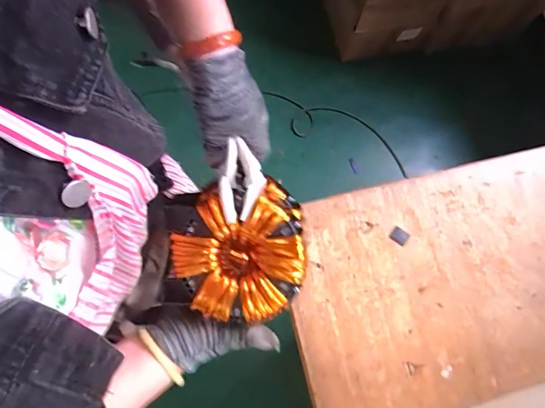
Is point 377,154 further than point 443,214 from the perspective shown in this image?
Yes

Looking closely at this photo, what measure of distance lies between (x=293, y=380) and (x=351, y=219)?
0.739 metres

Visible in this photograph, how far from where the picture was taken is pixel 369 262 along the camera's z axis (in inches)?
26.32

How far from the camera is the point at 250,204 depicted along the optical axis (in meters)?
0.401

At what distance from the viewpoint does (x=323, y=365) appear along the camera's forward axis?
0.631 meters

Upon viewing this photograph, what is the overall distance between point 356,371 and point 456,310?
0.192 metres

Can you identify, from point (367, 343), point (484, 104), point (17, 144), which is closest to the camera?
point (17, 144)

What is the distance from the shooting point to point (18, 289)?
21.3 cm

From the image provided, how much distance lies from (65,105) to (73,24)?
0.159ft

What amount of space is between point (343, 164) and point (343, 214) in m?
0.811

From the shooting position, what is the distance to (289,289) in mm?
403

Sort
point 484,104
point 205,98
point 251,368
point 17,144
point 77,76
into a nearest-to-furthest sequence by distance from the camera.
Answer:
1. point 17,144
2. point 77,76
3. point 205,98
4. point 251,368
5. point 484,104

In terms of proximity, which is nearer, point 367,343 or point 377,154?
point 367,343

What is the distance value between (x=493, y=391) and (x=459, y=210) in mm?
290

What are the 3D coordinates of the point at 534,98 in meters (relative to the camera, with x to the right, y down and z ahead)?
(0.933, -0.378, 1.451)

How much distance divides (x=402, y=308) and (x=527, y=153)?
0.367m

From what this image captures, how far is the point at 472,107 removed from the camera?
147.1 centimetres

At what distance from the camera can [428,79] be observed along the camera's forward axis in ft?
4.991

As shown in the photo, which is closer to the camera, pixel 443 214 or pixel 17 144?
pixel 17 144

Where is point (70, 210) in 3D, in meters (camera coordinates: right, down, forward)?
(-0.116, 0.004, 0.233)

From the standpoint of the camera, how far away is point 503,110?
1.450 metres

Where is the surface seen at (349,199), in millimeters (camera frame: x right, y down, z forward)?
(130, -8, 687)

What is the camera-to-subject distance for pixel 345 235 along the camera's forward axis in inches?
26.79
